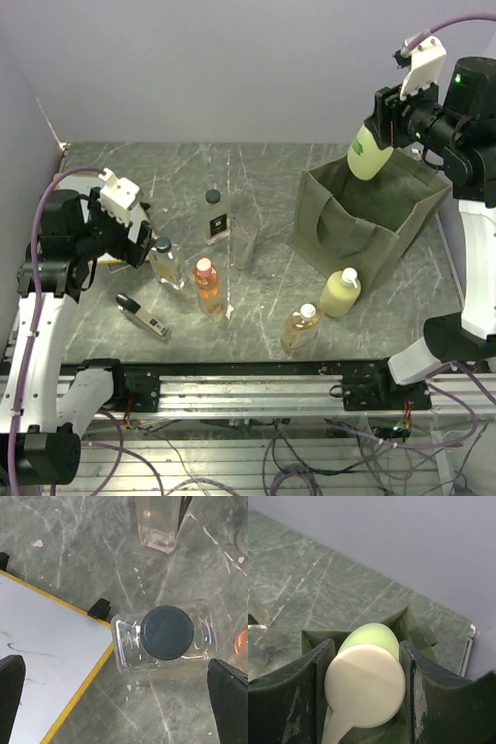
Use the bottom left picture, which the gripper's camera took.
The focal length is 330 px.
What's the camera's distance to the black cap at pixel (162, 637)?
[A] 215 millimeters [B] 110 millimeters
[A] 215 millimeters
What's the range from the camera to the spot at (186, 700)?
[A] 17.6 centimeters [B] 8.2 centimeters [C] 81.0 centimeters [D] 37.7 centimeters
[D] 37.7 centimeters
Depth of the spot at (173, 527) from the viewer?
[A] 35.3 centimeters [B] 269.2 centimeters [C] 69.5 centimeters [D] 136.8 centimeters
[A] 35.3 centimeters
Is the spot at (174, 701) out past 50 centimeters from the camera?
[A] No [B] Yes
[A] No
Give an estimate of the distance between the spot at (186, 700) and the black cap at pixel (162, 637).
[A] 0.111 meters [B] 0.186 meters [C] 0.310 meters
[B] 0.186 meters
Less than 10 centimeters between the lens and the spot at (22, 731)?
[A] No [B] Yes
[A] No
